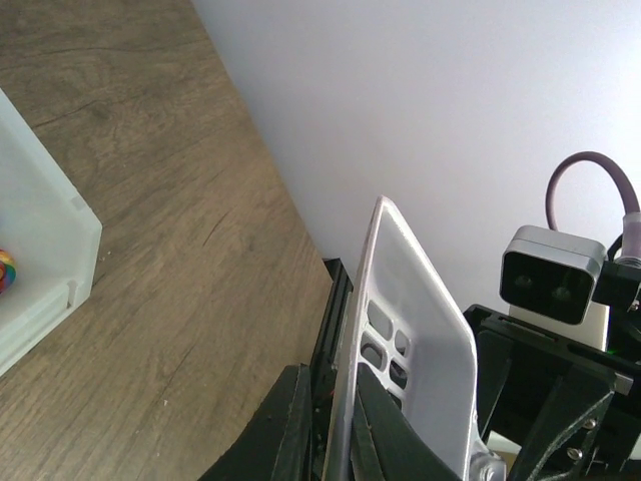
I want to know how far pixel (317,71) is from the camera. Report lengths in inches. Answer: 22.3 inches
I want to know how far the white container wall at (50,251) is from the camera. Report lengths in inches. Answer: 8.7 inches
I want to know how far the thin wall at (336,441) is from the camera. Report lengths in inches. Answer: 3.1 inches
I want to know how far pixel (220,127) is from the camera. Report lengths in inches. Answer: 19.5 inches
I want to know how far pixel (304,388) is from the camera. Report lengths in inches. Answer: 3.1 inches
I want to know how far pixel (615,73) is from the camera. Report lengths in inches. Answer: 19.5 inches
